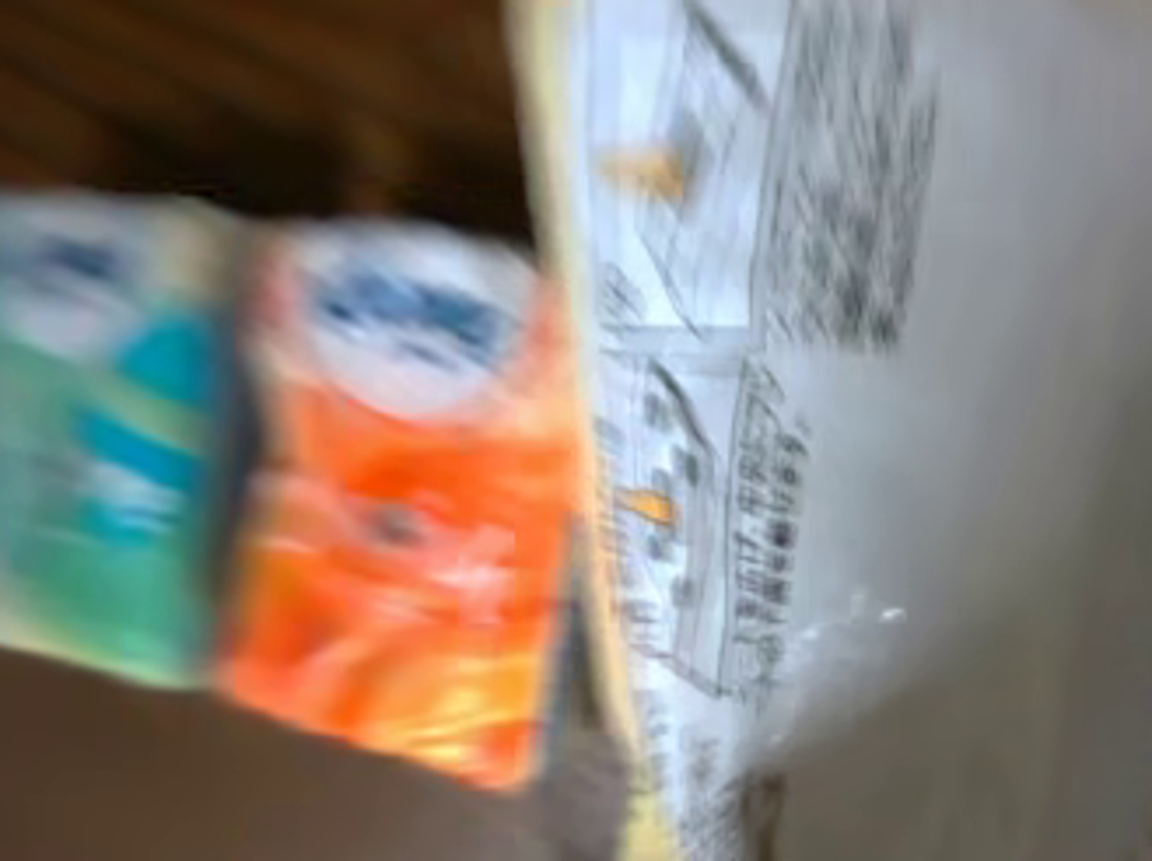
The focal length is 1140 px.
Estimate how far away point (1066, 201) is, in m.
0.10
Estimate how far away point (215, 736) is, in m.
0.21
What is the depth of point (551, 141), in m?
0.11
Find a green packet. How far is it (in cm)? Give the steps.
Location: (89, 271)
Edges: (83, 662), (93, 193)
Apparent size = sqrt((93 - 83)^2 + (662 - 193)^2) = 469 px
True size: about 7.1 cm
Depth = focal length * true size / apparent size = 1140 * 7.1 / 469 = 17.3 cm
